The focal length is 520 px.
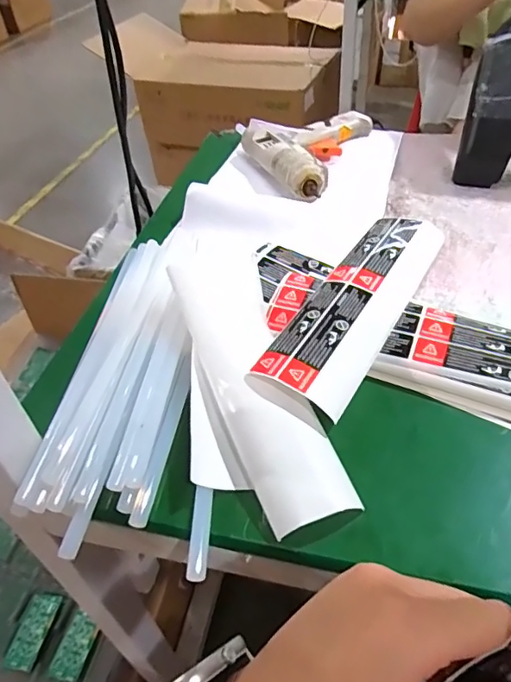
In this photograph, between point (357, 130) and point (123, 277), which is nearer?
point (123, 277)

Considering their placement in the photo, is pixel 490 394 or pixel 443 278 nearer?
pixel 490 394

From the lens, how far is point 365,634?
0.18m

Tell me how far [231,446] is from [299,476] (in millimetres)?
52

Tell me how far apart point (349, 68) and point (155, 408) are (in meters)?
1.73

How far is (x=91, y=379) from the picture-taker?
39.7cm

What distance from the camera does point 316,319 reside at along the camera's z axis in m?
0.40

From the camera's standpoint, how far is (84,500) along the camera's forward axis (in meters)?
0.33

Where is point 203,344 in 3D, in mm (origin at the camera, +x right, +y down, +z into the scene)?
(-40, 3, 401)

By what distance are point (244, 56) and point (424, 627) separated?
2183 mm

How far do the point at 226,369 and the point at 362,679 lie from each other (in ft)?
0.80

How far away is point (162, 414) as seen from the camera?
1.242ft

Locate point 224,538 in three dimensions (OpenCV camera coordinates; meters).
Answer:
(-0.019, 0.123, 0.322)

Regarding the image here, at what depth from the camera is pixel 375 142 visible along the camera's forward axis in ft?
2.20

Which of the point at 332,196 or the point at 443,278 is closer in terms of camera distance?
the point at 443,278

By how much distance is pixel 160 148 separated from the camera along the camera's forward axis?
2122 mm

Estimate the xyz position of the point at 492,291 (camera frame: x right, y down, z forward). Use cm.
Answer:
(20.7, -4.3, 45.2)

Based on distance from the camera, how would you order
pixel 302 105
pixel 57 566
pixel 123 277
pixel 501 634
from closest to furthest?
pixel 501 634 → pixel 57 566 → pixel 123 277 → pixel 302 105

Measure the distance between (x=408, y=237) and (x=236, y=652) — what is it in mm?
365

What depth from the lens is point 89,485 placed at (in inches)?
13.35

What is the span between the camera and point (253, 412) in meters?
0.36

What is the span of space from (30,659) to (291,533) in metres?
0.60

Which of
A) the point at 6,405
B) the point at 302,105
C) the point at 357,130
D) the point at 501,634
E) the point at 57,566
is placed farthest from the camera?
the point at 302,105
